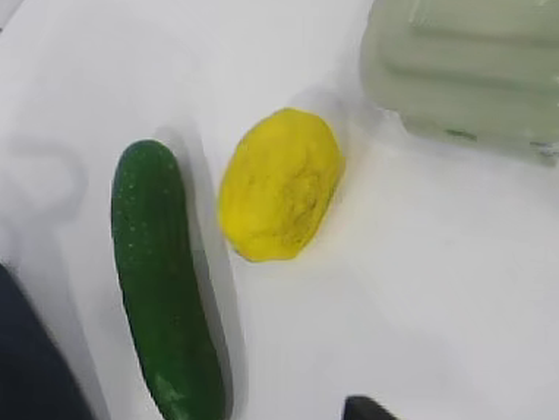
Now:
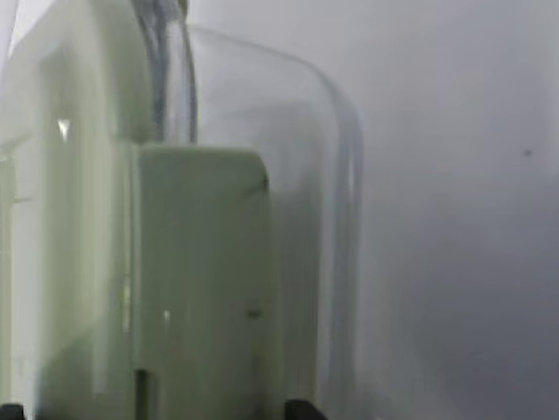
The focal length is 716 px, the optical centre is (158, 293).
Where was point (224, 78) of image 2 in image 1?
out of view
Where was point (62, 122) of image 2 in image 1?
out of view
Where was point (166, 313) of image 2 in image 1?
out of view
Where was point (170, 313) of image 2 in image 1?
out of view
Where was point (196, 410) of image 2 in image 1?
out of view
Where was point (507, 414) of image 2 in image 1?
out of view
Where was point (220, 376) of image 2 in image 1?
out of view
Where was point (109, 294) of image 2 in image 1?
out of view
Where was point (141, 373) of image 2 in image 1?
out of view
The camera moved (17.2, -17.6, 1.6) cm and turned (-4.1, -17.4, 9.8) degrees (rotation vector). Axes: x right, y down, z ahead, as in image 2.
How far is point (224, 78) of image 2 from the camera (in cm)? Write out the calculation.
Same point in image 1: out of view, so can't triangulate
Depth ≈ 18.9 cm
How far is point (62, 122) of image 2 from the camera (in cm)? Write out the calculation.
Same point in image 1: out of view, so can't triangulate
Depth ≈ 10.3 cm
